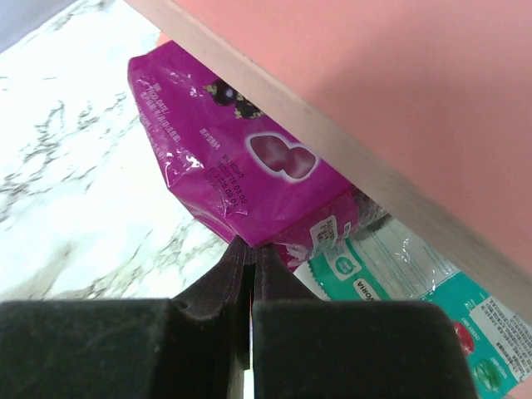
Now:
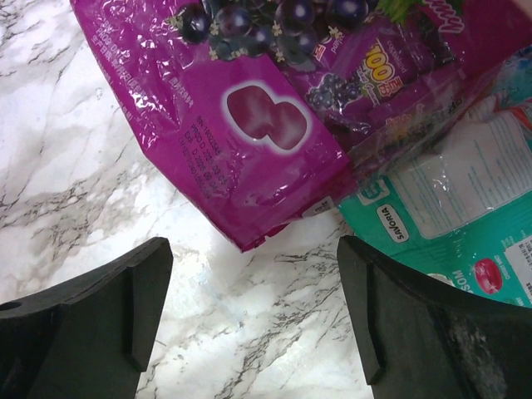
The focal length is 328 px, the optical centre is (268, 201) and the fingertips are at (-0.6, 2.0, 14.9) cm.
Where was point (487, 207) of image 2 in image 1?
[446, 274]
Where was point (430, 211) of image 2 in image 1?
[398, 282]
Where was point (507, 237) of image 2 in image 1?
[468, 300]
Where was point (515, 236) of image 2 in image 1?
[476, 299]
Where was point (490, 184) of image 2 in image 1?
[443, 254]
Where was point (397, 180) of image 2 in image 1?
[366, 256]
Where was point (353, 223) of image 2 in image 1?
[333, 296]
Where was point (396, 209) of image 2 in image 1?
[370, 282]
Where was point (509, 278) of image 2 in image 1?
[480, 338]
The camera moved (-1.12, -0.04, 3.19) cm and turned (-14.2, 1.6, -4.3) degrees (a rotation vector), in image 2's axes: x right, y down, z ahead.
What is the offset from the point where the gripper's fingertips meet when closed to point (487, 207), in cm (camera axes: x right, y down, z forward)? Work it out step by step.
Same point in image 1: (446, 274)
Lens distortion: small
Corrected for the turn = (446, 274) rotated by (14.2, -1.6, 4.3) degrees = (427, 203)
Shift in x = 427 - 487 = -60 px
Pixels from centre = 427 - 268 = 159 px
Depth = (focal length · move right - pixels from centre · move ahead) / shift = (328 · (-1.12) - 159 · 3.19) / (-60) = (-367.36 - 507.21) / (-60) = -874.57 / (-60) = 14.6 cm
Right of the camera ≈ 9.9 cm
Down from the camera ≈ 0.3 cm
From the fingertips = (right, down, depth) - fingertips = (9.9, 0.3, 14.6) - (-0.6, 2.0, 14.9) = (10.5, -1.7, -0.3) cm
Between the fingers? no
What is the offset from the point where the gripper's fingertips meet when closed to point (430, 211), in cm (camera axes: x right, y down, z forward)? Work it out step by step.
Same point in image 1: (398, 282)
Lens distortion: small
Corrected for the turn = (398, 282) rotated by (14.2, -1.6, 4.3) degrees = (380, 207)
Shift in x = 380 - 430 = -50 px
Pixels from centre = 380 - 268 = 112 px
Depth = (focal length · move right - pixels from centre · move ahead) / shift = (328 · (-1.12) - 112 · 3.19) / (-50) = (-367.36 - 357.28) / (-50) = -724.64 / (-50) = 14.5 cm
Right of the camera = (x - centre x) · depth / focal length = (430 - 268) · 14.5 / 328 = 7.2 cm
Down from the camera = (y - centre y) · depth / focal length = (211 - 201) · 14.5 / 328 = 0.4 cm
From the fingertips = (right, down, depth) - fingertips = (7.2, 0.4, 14.5) - (-0.6, 2.0, 14.9) = (7.8, -1.6, -0.4) cm
Between the fingers? no
